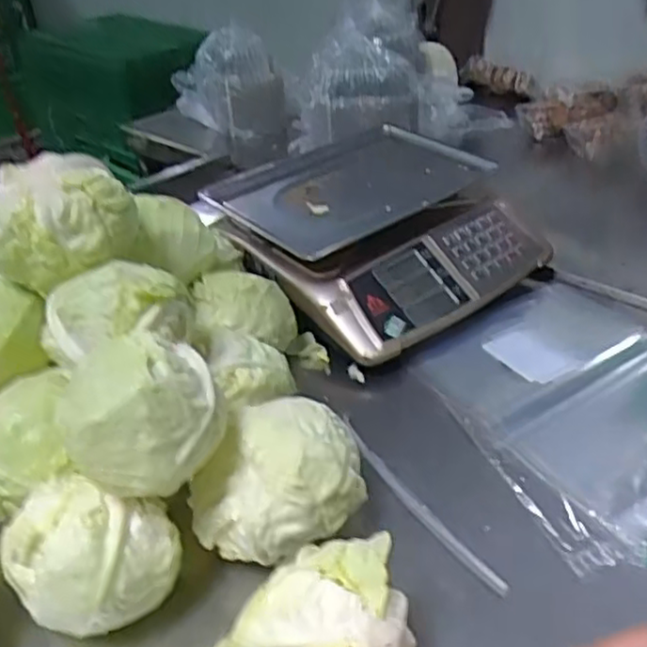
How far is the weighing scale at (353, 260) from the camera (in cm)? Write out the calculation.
Edge pixels: (288, 298), (492, 161)
True size ≈ 32.7 cm
Apparent size = √((492 - 288)² + (298 - 161)²) = 246 px
Focal length ≈ 700 px
Distance = focal length · true size / apparent size = 700 · 32.7 / 246 = 93.0 cm
